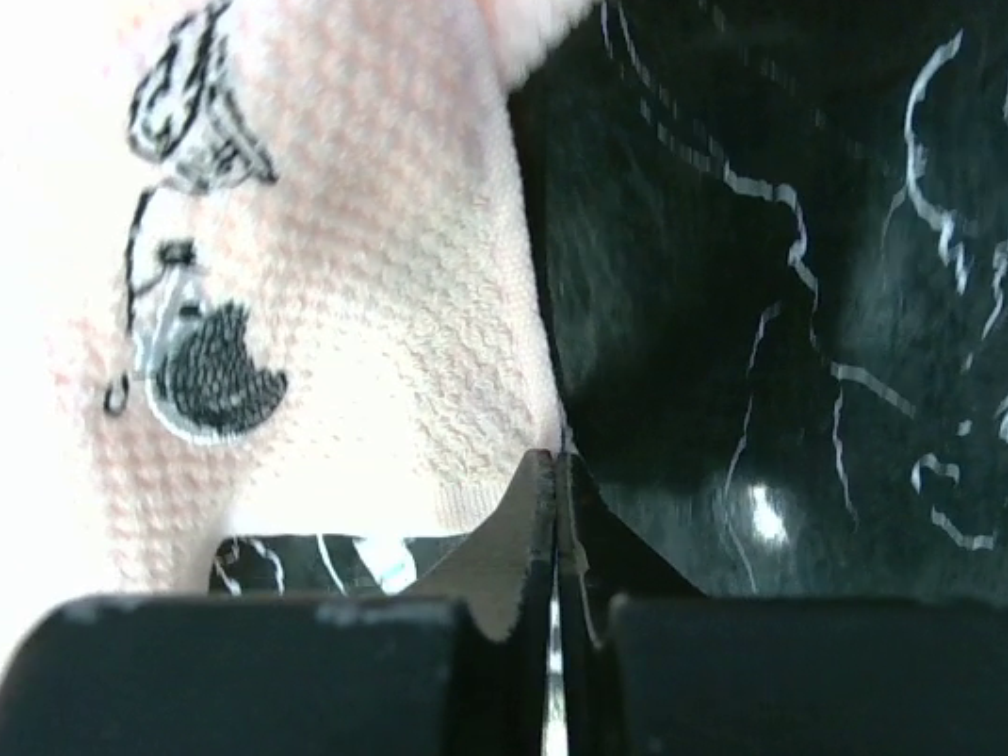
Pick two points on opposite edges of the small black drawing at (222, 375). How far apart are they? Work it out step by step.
Actual span ≈ 2.2 cm
Endpoints: (187, 334), (262, 422)
Span in the image = √((262 − 187)² + (422 − 334)²) = 116 px
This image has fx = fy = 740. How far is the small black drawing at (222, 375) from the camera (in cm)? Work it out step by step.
Depth = focal length × actual span ÷ span in the image = 740 × 2.2 ÷ 116 = 14.0 cm
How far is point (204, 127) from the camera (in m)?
0.123
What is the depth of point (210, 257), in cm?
13.1
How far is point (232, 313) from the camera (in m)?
0.136
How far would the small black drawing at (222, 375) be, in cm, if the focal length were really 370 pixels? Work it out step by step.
Depth = focal length × actual span ÷ span in the image = 370 × 2.2 ÷ 116 = 7.0 cm
